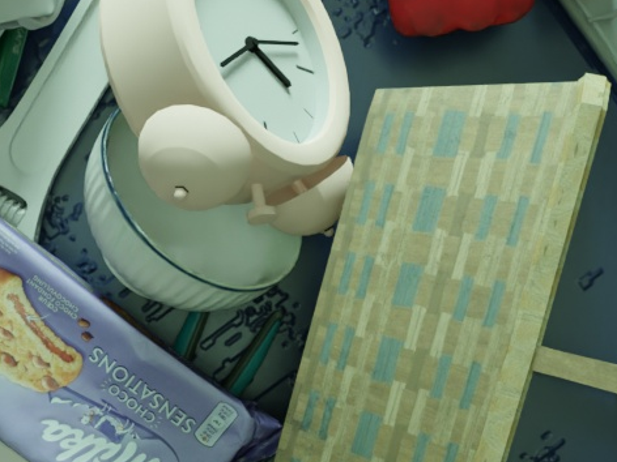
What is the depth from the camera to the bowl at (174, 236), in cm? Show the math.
Opposite edges: (95, 139), (289, 274)
Physical size across the line of sight ≈ 12.1 cm
Size in the image = √((289 - 95)² + (274 - 139)²) = 236 px
Focal length ≈ 1200 px
Distance = focal length · physical size / size in the image = 1200 · 12.1 / 236 = 61.5 cm
